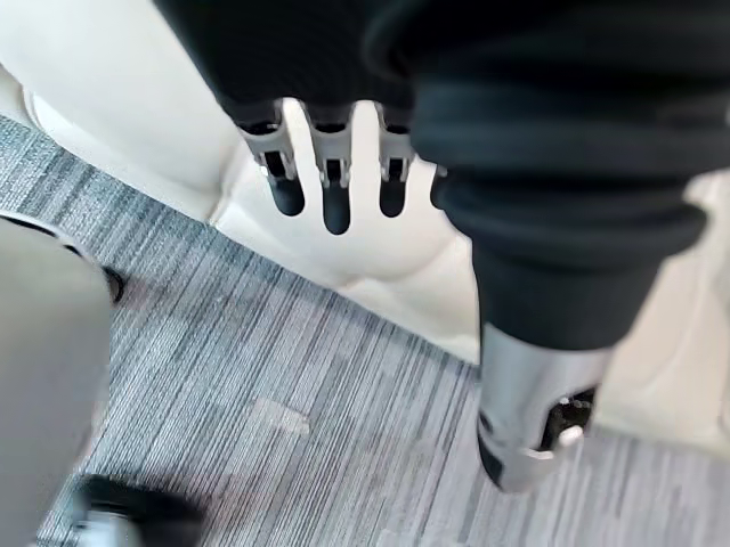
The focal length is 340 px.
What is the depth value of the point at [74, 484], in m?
0.460 meters

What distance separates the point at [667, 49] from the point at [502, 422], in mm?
74 millimeters

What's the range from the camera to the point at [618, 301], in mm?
61 millimeters

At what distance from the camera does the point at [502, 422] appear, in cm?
8.3 centimeters

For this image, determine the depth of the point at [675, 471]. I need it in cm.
128.4 centimeters

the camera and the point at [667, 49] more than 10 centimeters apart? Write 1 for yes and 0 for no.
0

